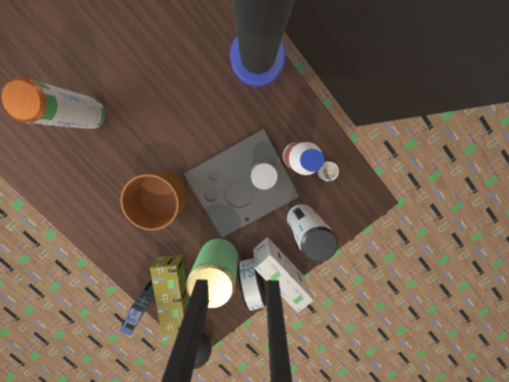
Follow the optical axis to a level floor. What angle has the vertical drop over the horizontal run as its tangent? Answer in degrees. 79°
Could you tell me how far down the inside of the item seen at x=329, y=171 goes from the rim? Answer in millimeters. 11 mm
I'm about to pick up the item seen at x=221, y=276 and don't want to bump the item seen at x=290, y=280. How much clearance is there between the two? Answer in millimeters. 32 mm
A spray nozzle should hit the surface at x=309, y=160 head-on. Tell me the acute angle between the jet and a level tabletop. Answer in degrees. 90°
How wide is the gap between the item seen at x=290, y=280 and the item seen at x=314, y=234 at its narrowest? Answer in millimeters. 47 mm
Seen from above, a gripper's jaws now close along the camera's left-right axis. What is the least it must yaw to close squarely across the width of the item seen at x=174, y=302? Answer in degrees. 0°
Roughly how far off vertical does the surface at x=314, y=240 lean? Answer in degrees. 90°
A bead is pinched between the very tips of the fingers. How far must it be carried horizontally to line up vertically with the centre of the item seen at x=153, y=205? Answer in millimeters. 154 mm
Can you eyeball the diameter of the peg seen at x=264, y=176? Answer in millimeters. 42 mm
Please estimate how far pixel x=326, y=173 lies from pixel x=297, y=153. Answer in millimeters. 128 mm
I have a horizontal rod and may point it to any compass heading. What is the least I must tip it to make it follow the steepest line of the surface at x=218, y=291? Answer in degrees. 0°
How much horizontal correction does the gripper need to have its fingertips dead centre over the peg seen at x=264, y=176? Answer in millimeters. 45 mm
